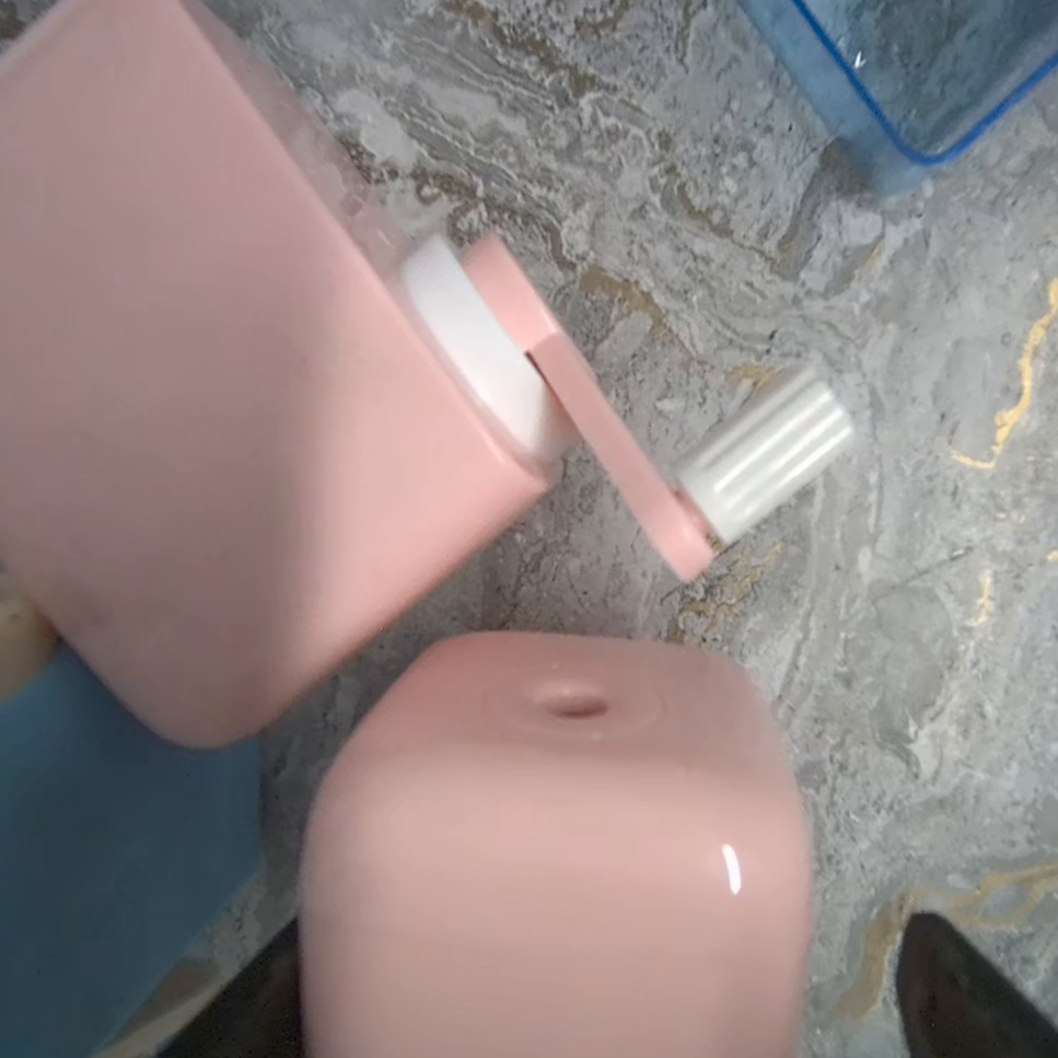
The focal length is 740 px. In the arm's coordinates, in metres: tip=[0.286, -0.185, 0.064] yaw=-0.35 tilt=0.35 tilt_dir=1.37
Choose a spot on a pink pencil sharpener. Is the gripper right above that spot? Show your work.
Pink pencil sharpener: pixel (554, 890)
Going straight down, the gripper lands at: (625, 961)
Error right in the picture ~ -0.006 m
Error up in the picture ~ 0.022 m
Picture right, in the arm's axes = (cos(yaw), sin(yaw)) = (cos(-0.35), sin(-0.35)) = (0.939, -0.343)
Picture up, in the arm's axes = (-sin(yaw), cos(yaw)) = (0.343, 0.939)
Move = error right * picture right + error up * picture up = -0.006 * (0.939, -0.343) + 0.022 * (0.343, 0.939) = (0.002, 0.023) m
New position = tip + move = (0.286, -0.185) + (0.002, 0.023) = (0.288, -0.162) m
Distance to move = sqrt(0.002**2 + 0.023**2) = 0.023 m
Lined up (within 0.02 m)? 0.023 >= 0.02, so no
